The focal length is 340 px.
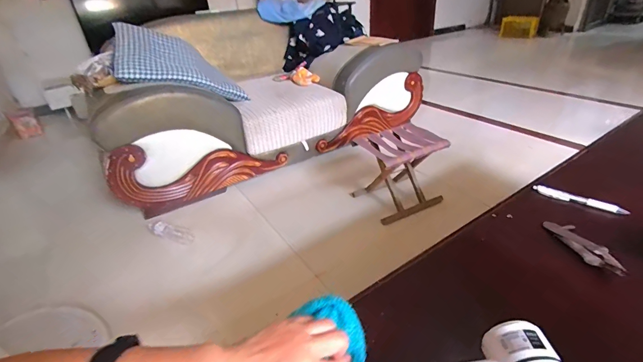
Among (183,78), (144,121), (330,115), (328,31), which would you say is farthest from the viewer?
(328,31)

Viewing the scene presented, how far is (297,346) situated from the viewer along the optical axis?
318 millimetres

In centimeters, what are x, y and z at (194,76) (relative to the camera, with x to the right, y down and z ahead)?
(-61.0, -50.2, 162.2)

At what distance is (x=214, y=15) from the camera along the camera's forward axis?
2.164m

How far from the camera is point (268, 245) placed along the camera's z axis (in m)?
1.883

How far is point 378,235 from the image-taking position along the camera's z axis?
1.388 m

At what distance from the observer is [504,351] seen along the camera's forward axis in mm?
315

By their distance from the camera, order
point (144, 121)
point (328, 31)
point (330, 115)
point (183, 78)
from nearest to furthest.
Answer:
1. point (144, 121)
2. point (183, 78)
3. point (330, 115)
4. point (328, 31)

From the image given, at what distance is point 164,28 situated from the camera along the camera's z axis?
2.195 meters

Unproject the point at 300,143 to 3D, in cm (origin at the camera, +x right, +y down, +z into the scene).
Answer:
(-11.5, -20.2, 181.1)

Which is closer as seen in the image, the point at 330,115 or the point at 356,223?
the point at 356,223

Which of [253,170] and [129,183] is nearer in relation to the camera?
[129,183]

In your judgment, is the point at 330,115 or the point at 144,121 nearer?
the point at 144,121

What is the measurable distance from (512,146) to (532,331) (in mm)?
2081

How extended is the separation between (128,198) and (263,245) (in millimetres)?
710

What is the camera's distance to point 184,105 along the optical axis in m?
1.426

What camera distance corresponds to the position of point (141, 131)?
141.4cm

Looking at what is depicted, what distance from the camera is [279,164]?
1806mm

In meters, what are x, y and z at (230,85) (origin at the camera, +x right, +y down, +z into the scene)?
(-0.473, -0.495, 1.750)

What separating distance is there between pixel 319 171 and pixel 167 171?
782 millimetres

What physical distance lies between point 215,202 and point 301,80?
35.74 inches

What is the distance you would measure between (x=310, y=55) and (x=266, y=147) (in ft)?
2.747

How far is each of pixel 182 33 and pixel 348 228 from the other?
1764 millimetres
